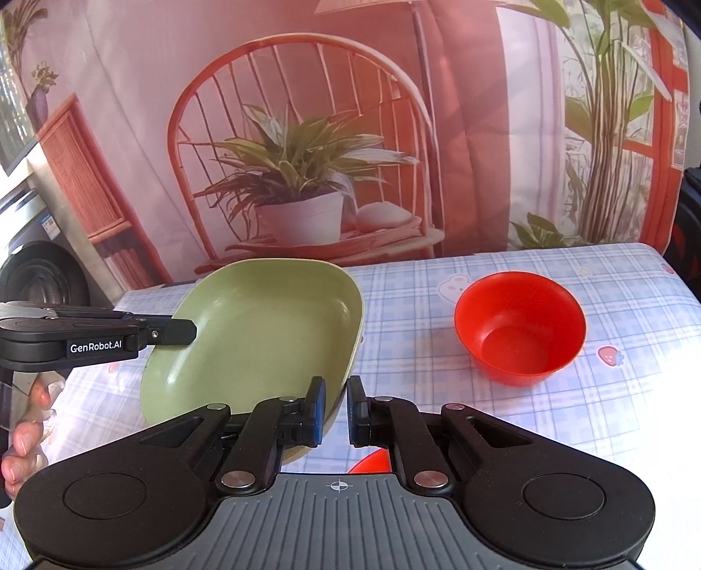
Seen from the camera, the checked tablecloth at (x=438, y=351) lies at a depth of 304 mm.
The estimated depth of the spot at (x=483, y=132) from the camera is 380 mm.
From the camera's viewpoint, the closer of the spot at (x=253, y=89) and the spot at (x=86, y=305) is the spot at (x=253, y=89).
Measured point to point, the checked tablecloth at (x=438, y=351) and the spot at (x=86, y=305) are 1410 mm apart.
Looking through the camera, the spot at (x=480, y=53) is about 295 mm away.
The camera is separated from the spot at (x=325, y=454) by 256 mm.
